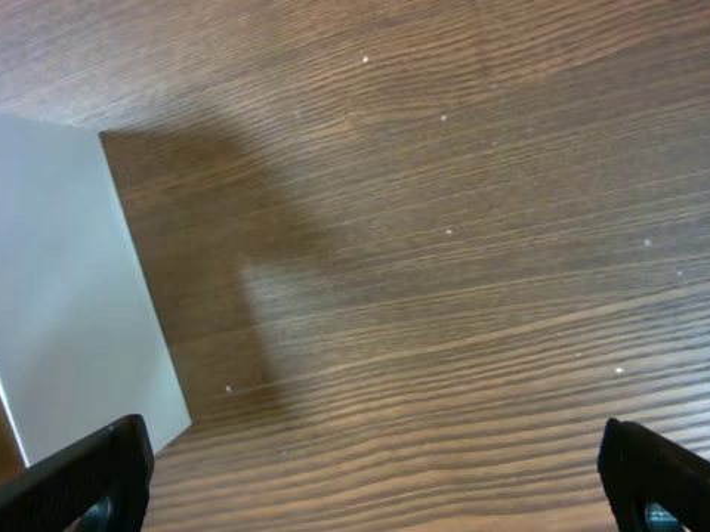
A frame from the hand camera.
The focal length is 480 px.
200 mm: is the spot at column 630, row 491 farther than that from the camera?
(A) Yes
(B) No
B

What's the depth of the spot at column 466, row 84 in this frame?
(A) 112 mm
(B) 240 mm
B

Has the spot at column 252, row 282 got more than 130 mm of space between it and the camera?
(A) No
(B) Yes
B

